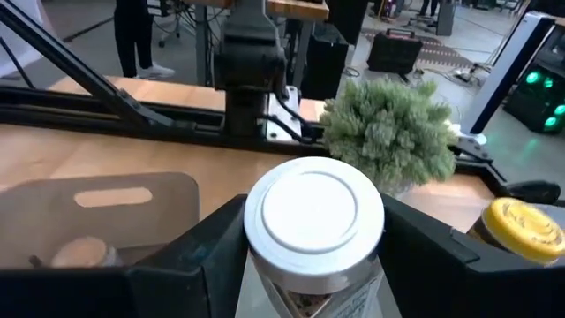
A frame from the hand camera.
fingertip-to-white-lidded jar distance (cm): 2.1
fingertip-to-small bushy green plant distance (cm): 23.4
